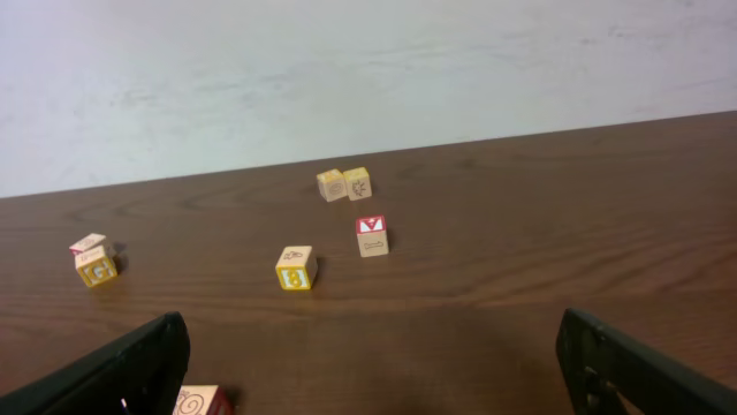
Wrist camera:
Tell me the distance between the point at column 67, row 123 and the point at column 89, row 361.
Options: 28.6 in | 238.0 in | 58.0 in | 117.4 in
28.6 in

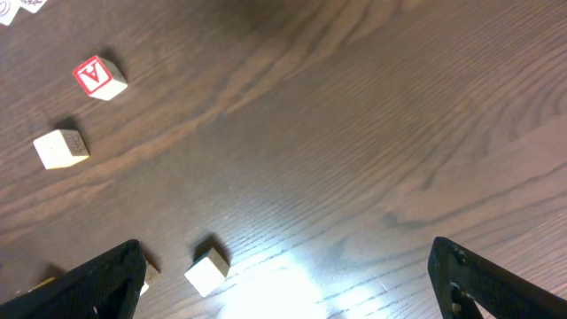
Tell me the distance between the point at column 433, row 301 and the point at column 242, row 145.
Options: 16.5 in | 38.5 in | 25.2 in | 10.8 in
10.8 in

